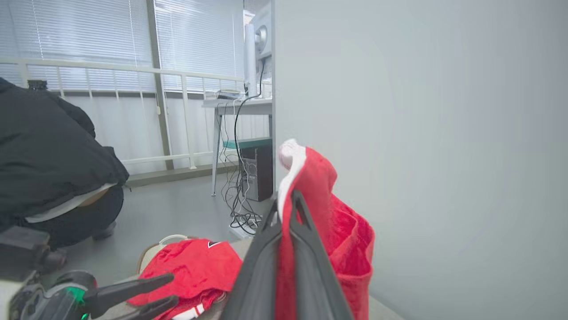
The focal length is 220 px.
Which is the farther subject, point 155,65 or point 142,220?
point 155,65

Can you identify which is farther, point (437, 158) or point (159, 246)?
point (159, 246)

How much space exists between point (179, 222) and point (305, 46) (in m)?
1.369

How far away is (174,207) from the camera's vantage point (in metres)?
1.794

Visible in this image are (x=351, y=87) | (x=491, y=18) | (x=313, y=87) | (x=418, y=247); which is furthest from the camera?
(x=313, y=87)

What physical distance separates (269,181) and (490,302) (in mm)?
1618

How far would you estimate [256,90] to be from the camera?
1.256 metres

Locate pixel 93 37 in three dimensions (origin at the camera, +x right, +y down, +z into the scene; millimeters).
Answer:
(-1619, -1201, 1795)

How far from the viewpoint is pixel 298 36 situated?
30.44 inches

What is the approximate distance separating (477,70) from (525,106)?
0.357 ft

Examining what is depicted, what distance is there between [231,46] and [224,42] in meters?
0.095

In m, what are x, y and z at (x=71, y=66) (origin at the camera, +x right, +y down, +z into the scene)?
(-1.757, -0.930, 1.740)

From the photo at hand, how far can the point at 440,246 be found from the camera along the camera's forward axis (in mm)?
515

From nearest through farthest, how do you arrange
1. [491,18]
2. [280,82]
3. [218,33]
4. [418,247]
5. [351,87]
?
[491,18], [418,247], [351,87], [280,82], [218,33]

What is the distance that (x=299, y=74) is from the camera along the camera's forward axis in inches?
31.35

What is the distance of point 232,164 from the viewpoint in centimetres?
289.8

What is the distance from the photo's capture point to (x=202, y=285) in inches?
14.36

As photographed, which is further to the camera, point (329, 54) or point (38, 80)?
point (38, 80)

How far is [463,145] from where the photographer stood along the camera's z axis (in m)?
0.451

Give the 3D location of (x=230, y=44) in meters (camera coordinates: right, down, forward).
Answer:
(-0.608, -1.551, 2.523)

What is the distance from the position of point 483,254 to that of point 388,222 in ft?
0.696

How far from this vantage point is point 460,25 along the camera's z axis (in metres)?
0.420

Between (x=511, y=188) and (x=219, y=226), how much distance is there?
142.7 centimetres
